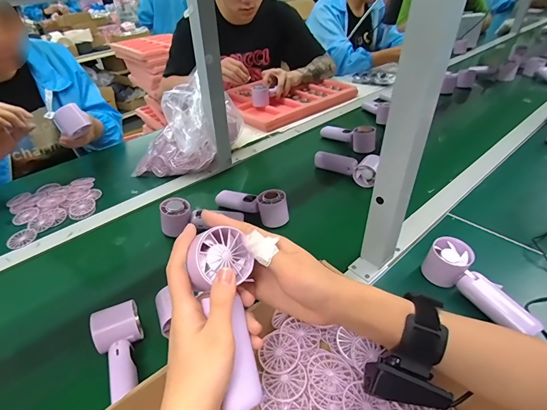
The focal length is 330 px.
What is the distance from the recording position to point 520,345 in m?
0.285

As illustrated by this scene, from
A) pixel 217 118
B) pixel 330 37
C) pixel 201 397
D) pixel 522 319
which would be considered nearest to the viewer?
pixel 201 397

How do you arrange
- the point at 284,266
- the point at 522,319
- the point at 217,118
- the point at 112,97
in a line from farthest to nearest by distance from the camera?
the point at 112,97 → the point at 217,118 → the point at 522,319 → the point at 284,266

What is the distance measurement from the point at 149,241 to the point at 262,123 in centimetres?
48.4

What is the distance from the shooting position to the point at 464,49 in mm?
1526

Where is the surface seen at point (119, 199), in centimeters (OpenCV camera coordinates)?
(-34.5, -1.3, 71.1)

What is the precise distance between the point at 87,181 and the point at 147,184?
5.43 inches

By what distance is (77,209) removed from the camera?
666 millimetres

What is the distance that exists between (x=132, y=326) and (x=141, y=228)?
0.579 m

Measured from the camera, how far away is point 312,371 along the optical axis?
385 millimetres

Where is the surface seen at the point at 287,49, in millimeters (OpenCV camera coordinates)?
(46, -568, 1194)

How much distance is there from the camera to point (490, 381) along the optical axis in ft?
0.951

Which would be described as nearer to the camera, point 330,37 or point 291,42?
point 291,42

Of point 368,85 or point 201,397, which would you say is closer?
point 201,397

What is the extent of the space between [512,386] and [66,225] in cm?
71.4

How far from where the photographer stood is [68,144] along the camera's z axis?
720 mm

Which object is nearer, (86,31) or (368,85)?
(368,85)

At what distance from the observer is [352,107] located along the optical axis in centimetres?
105.4

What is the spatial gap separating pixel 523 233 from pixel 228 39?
106.5 centimetres

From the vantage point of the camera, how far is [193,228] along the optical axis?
29.0 cm

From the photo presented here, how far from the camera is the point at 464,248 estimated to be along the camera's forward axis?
0.489 metres

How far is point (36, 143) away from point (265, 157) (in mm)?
665

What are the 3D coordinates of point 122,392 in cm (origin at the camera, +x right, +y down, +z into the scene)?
(-16.9, 21.0, 35.5)
